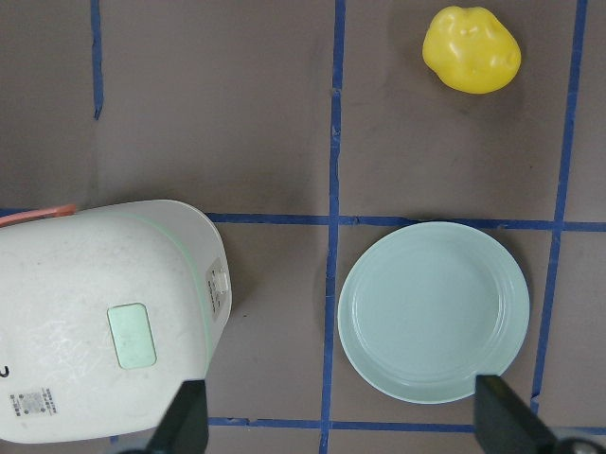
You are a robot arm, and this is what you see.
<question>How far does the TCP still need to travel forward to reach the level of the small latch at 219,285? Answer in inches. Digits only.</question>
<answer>9.4</answer>
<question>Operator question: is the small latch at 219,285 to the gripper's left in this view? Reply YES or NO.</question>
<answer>YES.</answer>
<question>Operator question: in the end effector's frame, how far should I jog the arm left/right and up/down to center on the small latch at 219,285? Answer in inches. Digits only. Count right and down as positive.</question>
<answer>(-3.6, 0.8)</answer>
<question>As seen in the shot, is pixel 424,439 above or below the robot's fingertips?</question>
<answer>Below.</answer>
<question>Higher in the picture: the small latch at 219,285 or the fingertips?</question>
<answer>The small latch at 219,285.</answer>
